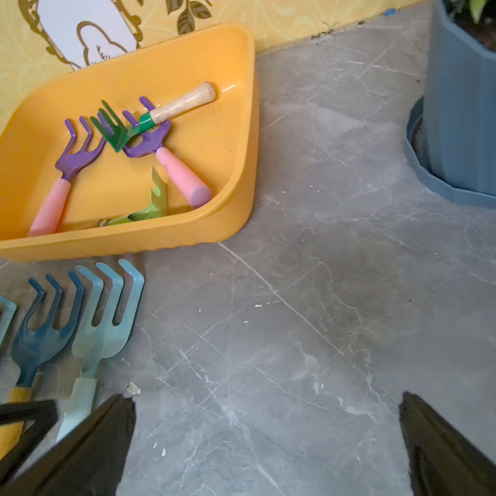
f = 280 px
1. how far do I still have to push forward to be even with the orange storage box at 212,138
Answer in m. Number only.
0.317
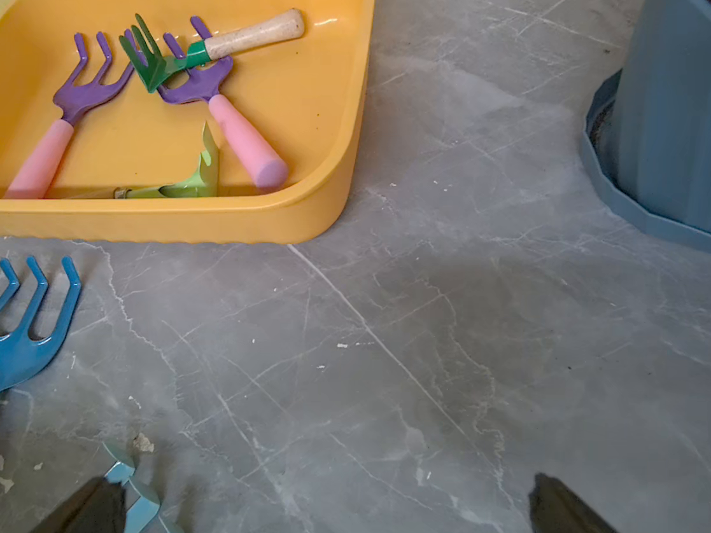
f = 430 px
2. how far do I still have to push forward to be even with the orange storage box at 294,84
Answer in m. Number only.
0.335
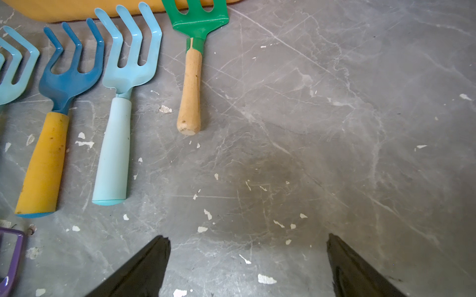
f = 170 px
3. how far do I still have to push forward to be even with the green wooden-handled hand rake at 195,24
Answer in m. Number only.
0.193
